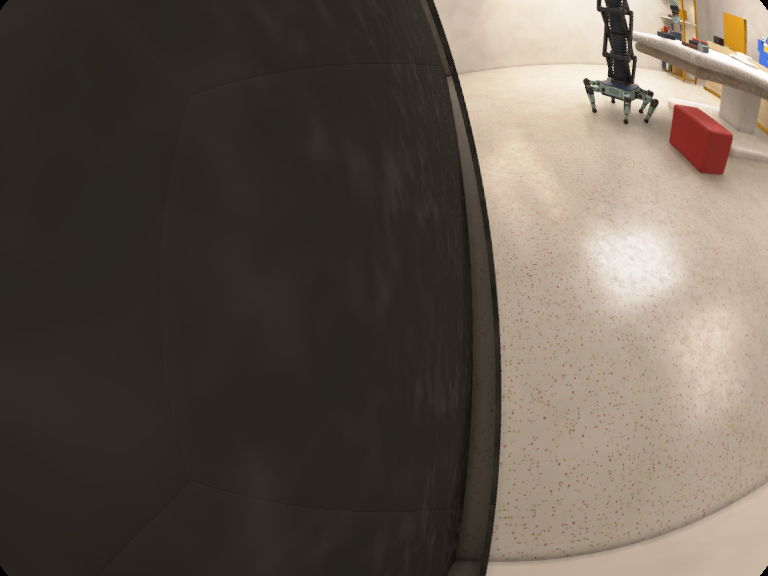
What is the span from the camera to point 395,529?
0.191 m

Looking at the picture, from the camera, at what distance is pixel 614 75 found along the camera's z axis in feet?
4.540

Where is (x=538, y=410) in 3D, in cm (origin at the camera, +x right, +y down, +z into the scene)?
(49.9, 39.6, 77.1)

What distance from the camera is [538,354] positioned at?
2.898 feet

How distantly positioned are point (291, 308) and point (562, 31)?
5273mm

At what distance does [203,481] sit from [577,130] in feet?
8.353

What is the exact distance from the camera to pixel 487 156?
1.732 m

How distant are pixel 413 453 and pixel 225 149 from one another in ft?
0.945

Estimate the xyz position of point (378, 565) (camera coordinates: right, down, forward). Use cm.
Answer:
(-0.4, 22.3, 15.2)

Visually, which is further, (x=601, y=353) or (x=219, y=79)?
(x=601, y=353)

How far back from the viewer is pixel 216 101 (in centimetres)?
7.7

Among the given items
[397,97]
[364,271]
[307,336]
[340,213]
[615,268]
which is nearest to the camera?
[307,336]

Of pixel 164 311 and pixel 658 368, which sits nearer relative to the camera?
pixel 164 311

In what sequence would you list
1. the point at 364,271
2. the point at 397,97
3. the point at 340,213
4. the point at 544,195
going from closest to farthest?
the point at 340,213
the point at 364,271
the point at 397,97
the point at 544,195

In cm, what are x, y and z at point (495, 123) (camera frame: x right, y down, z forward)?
(94.9, -140.1, 202.6)

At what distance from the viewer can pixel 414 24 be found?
2.618 ft

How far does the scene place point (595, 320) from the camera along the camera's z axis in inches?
33.78

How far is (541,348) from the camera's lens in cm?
89.1

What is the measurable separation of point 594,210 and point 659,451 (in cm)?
114.3

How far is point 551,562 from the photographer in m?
0.430

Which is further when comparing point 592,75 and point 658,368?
point 592,75

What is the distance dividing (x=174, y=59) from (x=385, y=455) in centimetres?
25.5

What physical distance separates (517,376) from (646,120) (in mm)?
2563
